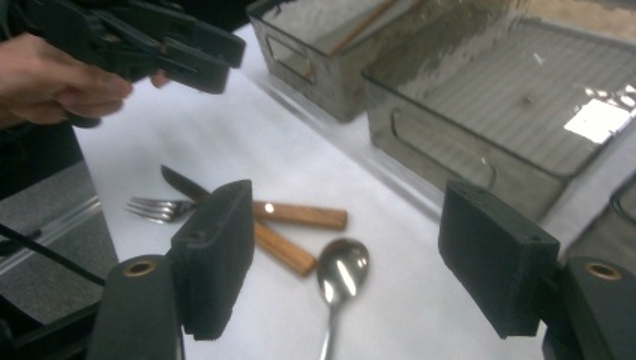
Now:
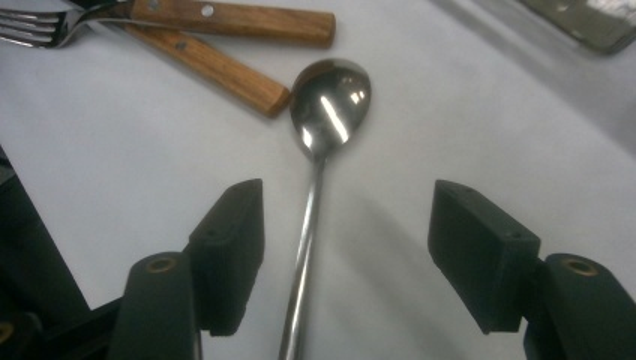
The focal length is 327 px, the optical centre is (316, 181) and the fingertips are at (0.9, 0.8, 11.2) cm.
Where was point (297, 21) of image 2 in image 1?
[323, 215]
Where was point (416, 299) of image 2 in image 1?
out of view
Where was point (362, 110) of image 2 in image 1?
[364, 272]
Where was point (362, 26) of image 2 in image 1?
[363, 217]
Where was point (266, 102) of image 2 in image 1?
[301, 267]
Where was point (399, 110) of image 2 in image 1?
[388, 273]
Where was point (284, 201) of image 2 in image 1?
[309, 336]
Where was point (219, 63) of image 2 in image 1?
[273, 240]
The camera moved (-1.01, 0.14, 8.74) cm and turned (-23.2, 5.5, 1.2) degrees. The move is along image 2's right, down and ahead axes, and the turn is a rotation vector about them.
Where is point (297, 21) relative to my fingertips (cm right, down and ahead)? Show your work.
Same point in image 1: (323, 215)
Lens distortion: small
With the camera's turn undone = (323, 215) rotated by (23.2, -5.5, -1.2) degrees = (290, 79)
Parallax in y = 79 − 21 = 58 px
Pixels from centre = 79 − 181 = -102 px
Depth = (focal length × move down − pixels from centre × move ahead) ÷ parallax = (327 × 0.14 − (-102) × 8.74) ÷ 58 = (45.78 − (-891.48)) ÷ 58 = 937.26 ÷ 58 = 16.2 cm
Right of the camera = (x − centre x) × depth ÷ focal length = (297 − 316) × 16.2 ÷ 327 = -0.9 cm
Down from the camera = (y − centre y) × depth ÷ focal length = (21 − 181) × 16.2 ÷ 327 = -7.9 cm
From the fingertips = (right, down, depth) − fingertips = (-0.9, -7.9, 16.2) − (0.9, 0.8, 11.2) = (-1.8, -8.7, 5.0) cm
Between the fingers? no
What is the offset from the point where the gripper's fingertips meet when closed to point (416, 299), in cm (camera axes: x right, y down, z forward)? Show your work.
Same point in image 1: out of view, so can't triangulate
Estimated depth ≈ 13.0 cm
Right of the camera = (x − centre x) × depth ÷ focal length = (416 − 316) × 13.0 ÷ 327 = 4.0 cm
Down from the camera = (y − centre y) × depth ÷ focal length = (299 − 181) × 13.0 ÷ 327 = 4.7 cm
From the fingertips = (right, down, depth) − fingertips = (4.0, 4.7, 13.0) − (0.9, 0.8, 11.2) = (3.1, 3.9, 1.8) cm
Between the fingers? no
